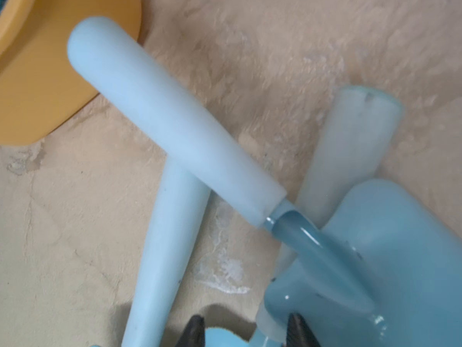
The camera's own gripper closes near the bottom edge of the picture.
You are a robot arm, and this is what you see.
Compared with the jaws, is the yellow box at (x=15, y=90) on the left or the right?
I'm going with left.

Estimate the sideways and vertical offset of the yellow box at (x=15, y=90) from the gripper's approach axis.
Go 111 mm left and 72 mm up.

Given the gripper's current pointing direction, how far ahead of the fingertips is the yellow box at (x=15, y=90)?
That'd be 66 mm.

